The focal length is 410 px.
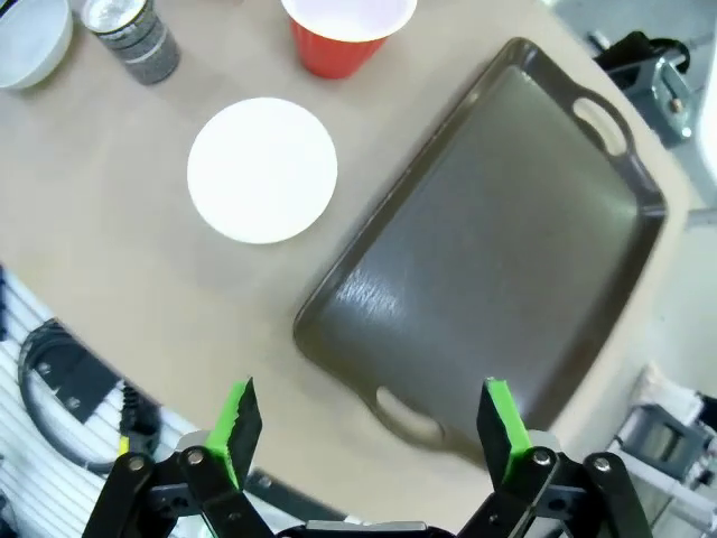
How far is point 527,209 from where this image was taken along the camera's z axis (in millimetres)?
382

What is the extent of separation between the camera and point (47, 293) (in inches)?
12.12

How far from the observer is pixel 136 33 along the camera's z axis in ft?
0.724

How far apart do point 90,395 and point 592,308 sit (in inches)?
25.19

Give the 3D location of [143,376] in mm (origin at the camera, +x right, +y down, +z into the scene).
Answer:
(-203, 91, 331)

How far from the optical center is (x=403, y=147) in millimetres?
359

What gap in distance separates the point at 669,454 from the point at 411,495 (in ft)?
6.014

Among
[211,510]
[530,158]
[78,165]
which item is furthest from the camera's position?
[530,158]

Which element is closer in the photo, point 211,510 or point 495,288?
point 211,510

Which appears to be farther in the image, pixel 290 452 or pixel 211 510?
pixel 290 452

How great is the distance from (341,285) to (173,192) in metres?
0.171

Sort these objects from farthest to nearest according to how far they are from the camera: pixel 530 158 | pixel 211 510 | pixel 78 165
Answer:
pixel 530 158
pixel 78 165
pixel 211 510

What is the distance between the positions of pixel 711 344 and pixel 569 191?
209.1cm

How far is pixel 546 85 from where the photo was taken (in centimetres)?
37.5

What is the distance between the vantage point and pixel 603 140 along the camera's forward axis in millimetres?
396

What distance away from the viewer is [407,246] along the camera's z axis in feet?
1.191

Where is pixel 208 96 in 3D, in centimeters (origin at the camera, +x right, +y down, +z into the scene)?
(-13.9, -16.3, 32.3)

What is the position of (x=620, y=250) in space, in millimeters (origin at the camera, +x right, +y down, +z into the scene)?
(300, -32, 412)

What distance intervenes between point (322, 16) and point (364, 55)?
5.4 centimetres

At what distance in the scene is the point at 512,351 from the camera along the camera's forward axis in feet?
1.285

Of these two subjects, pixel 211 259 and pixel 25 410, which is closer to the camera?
pixel 211 259

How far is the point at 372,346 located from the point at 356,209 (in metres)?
0.124

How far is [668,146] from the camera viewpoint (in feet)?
3.757
